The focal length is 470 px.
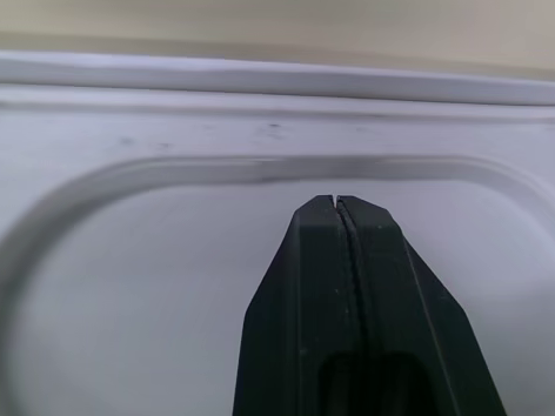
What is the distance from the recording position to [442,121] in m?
0.123

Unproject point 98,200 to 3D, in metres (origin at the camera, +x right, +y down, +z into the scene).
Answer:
(-0.037, -0.002, 0.097)

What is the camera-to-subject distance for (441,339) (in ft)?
0.199

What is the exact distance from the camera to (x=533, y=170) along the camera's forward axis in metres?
0.125

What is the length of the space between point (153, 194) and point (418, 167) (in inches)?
2.55

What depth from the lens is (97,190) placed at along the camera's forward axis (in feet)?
0.318

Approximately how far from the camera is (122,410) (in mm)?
85

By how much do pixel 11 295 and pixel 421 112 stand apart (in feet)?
0.336

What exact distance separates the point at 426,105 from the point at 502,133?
25 millimetres

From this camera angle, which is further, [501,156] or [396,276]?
[501,156]

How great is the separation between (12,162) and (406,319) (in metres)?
0.082

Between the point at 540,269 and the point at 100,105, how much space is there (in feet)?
0.374

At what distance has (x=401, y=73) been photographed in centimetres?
11.6

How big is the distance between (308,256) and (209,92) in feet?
0.183

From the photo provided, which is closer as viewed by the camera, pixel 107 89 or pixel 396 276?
pixel 396 276

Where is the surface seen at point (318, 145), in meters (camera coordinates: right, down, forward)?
(0.010, -0.015, 0.110)

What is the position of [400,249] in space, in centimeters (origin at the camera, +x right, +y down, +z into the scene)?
(1.9, 0.6, 7.2)

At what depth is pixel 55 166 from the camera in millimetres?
96

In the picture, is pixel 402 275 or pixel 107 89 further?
pixel 107 89

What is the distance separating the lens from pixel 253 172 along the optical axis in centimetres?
10.5

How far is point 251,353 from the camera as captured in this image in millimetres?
61
